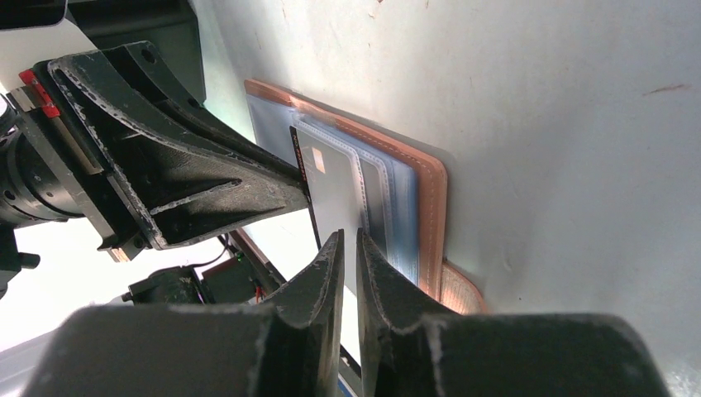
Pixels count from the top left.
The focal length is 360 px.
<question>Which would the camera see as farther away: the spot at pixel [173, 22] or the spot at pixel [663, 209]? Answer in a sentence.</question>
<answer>Between the spot at pixel [173, 22] and the spot at pixel [663, 209], the one lying at greater depth is the spot at pixel [173, 22].</answer>
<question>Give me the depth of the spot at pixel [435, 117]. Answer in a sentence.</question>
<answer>From the viewpoint of this photo, the spot at pixel [435, 117] is 10.2 centimeters away.</answer>
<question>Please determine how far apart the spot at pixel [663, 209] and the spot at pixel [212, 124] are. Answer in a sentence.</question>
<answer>Taking depth into account, the spot at pixel [663, 209] and the spot at pixel [212, 124] are 18.7 centimeters apart.</answer>
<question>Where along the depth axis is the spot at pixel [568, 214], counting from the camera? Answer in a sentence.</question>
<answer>The spot at pixel [568, 214] lies at roughly 8.0 centimeters from the camera.</answer>
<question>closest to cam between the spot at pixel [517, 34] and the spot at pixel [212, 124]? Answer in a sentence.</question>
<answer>Comparing the spot at pixel [517, 34] and the spot at pixel [212, 124], the smaller distance from the camera belongs to the spot at pixel [517, 34].</answer>
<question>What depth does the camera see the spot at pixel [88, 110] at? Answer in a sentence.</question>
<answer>The distance between the lens and the spot at pixel [88, 110] is 16.0 centimeters.</answer>
